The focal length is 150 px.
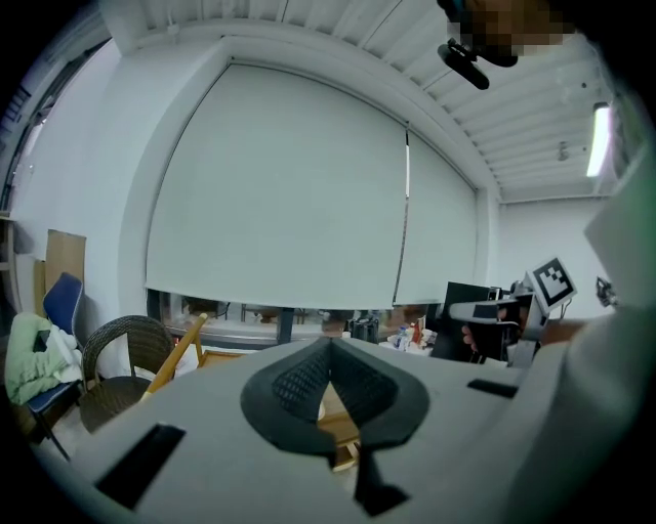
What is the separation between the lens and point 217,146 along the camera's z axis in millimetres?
690

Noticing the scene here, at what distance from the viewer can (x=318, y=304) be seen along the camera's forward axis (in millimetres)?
982

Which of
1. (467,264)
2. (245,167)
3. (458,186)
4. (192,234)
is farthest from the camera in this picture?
(467,264)

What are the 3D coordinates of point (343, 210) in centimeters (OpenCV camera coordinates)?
(11.1, -35.6, 101.2)

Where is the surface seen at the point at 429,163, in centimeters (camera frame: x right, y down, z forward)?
(116.6, -113.7, 139.4)

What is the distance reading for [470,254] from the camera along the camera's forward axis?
1.874m

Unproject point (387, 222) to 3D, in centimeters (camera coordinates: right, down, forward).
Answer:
(48.0, -32.0, 116.2)

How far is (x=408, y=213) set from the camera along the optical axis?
1.258 meters

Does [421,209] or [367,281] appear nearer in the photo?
[367,281]

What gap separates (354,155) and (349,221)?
1.755 feet

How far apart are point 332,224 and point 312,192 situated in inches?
9.52

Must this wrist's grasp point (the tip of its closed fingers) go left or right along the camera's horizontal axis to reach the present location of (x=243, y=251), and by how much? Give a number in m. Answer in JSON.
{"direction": "left", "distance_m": 0.477}

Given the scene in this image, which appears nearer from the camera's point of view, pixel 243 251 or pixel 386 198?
pixel 243 251

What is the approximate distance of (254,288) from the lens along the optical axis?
0.835 meters

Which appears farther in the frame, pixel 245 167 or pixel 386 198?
pixel 386 198

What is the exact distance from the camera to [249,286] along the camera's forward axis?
0.825 meters

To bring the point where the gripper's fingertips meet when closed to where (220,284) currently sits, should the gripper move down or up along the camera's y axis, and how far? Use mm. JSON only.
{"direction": "down", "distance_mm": 66}

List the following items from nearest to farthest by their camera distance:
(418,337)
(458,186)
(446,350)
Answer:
(446,350) → (418,337) → (458,186)

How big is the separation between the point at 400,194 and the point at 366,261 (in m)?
0.682

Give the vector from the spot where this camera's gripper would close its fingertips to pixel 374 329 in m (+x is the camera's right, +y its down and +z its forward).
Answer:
(0.339, 0.436, 0.952)

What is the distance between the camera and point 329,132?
939 mm

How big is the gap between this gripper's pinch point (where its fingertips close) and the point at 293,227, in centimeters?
85.8

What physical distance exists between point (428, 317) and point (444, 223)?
113.4 centimetres

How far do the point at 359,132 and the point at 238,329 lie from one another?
1.855 metres

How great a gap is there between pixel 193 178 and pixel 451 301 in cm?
202.1

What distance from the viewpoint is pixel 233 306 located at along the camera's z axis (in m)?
1.201

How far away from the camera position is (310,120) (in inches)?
34.64
